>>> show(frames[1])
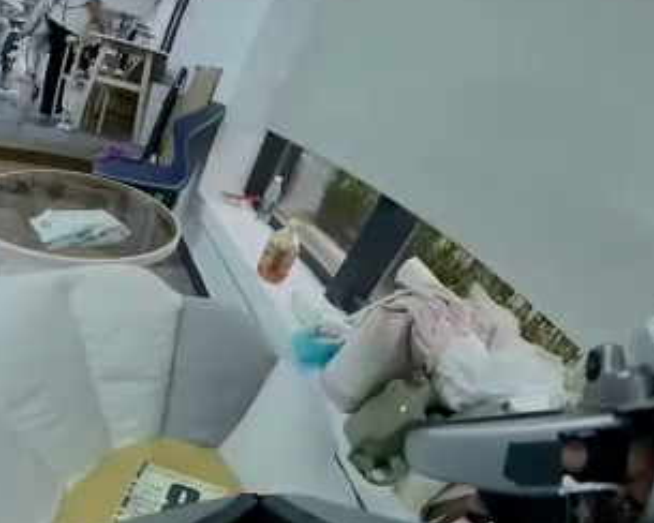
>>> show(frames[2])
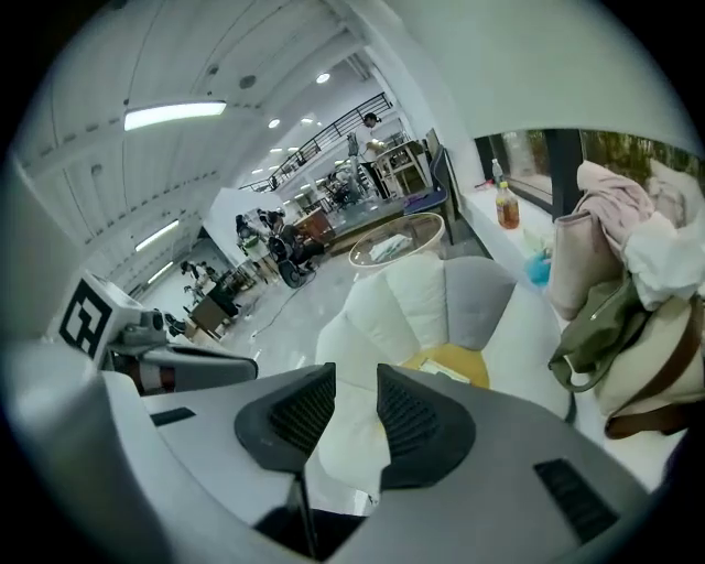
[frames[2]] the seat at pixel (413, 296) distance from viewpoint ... 59.6 centimetres.
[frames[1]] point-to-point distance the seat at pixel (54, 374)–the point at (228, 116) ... 135.7 centimetres.
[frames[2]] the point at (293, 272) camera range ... 230.6 centimetres.
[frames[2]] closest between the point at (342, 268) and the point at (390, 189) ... The point at (342, 268).
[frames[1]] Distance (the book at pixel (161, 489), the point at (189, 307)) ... 37.4 centimetres.
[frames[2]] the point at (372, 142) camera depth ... 226.2 centimetres.
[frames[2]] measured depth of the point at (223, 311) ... 250.9 centimetres.
